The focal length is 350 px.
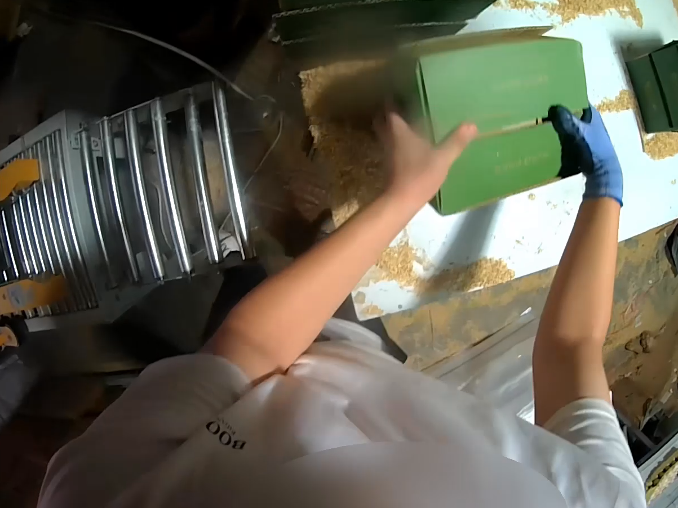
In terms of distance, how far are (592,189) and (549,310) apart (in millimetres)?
174

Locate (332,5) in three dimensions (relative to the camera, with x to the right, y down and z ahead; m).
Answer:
(-0.010, -0.241, 0.272)

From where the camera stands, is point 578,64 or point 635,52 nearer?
point 578,64

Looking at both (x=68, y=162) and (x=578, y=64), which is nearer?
(x=578, y=64)

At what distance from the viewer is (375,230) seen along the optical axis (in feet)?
1.193

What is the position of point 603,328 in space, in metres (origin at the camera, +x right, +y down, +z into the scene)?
(0.316, 0.094, 0.320)

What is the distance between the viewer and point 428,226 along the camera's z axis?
0.610 m

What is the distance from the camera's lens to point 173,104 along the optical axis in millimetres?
642

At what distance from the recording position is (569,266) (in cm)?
37.1

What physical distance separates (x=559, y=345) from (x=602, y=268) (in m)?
0.111

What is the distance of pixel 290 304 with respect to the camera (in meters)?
0.355

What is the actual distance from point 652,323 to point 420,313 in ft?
6.320

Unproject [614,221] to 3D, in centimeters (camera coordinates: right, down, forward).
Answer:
(35.4, -3.9, 34.0)

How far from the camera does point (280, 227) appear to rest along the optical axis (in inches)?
53.67

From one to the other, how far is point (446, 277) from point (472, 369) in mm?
998

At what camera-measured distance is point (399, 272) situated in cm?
61.8

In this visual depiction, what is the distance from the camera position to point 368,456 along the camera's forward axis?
0.202 meters

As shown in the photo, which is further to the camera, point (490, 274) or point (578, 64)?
point (490, 274)

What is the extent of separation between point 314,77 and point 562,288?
490mm

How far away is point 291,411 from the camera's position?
24.1cm

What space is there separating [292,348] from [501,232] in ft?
1.519
